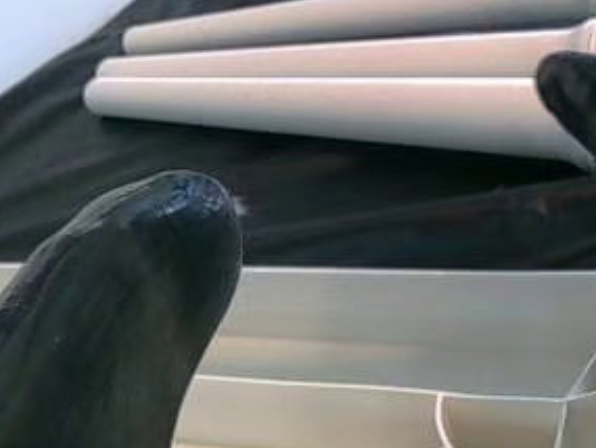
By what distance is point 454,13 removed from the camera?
1.771 ft

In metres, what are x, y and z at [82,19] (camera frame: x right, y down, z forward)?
(-0.201, -0.193, 0.814)

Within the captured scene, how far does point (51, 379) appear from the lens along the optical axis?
69 millimetres

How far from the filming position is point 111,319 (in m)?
0.076

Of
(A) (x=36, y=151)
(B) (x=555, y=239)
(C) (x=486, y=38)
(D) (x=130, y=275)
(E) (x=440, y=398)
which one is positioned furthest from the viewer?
(A) (x=36, y=151)

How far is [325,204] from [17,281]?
0.386m

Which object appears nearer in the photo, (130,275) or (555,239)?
(130,275)

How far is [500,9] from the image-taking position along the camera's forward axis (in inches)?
20.38

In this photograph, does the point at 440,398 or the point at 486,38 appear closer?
the point at 440,398

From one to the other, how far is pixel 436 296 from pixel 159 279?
226mm

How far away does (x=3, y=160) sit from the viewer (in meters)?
0.656

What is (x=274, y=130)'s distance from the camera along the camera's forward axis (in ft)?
1.765

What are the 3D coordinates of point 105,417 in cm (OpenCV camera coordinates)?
(-1.5, 1.6, 7.3)

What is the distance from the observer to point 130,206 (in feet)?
0.281

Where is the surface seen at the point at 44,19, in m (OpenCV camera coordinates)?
(-0.226, -0.184, 0.778)

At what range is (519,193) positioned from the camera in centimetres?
39.9

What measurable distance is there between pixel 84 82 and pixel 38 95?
38mm

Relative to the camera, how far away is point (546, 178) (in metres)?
0.403

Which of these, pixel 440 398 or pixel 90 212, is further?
pixel 440 398

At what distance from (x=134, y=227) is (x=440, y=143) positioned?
1.221ft

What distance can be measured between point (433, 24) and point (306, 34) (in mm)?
116

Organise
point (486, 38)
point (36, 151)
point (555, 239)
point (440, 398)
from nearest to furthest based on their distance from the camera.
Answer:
point (440, 398) < point (555, 239) < point (486, 38) < point (36, 151)

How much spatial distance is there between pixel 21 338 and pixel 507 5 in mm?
493
